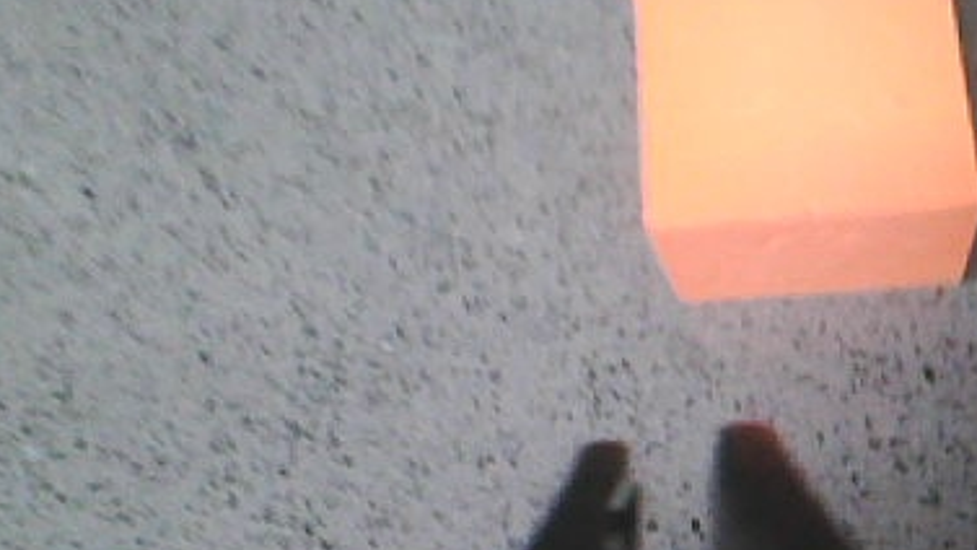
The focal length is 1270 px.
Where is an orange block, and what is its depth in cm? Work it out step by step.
Location: (809, 149)
Opposite edges: (640, 125), (968, 95)
Apparent span = sqrt((968 - 640)^2 + (125 - 95)^2) = 329 px
Physical span ≈ 6.0 cm
Depth = focal length * physical span / apparent span = 1270 * 6.0 / 329 = 23.2 cm
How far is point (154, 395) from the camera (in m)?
0.29
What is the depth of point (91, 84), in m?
0.32
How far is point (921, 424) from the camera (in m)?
0.27
